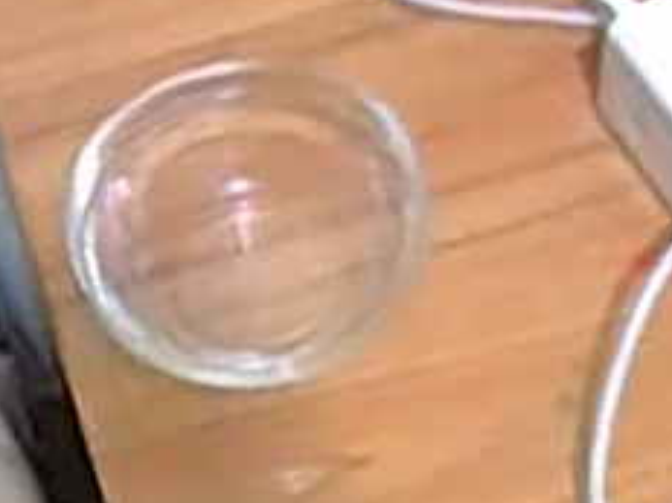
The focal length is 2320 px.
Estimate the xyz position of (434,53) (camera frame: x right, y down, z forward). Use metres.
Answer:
(0.027, -0.055, 0.652)

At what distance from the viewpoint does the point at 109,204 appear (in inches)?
23.99

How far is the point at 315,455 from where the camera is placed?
1.945 ft

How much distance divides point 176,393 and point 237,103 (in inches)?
3.15

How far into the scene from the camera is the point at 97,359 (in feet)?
2.006

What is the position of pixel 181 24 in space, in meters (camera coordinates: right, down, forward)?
(-0.043, -0.064, 0.660)

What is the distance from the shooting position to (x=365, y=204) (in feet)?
2.043

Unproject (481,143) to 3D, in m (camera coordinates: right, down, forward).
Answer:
(0.040, -0.029, 0.637)

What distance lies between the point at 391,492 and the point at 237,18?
0.151 meters

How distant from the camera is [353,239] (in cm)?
62.0

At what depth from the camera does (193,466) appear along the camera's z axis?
59.5 cm

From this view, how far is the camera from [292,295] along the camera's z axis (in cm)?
61.5

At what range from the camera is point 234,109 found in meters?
0.625

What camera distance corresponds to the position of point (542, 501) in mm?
585
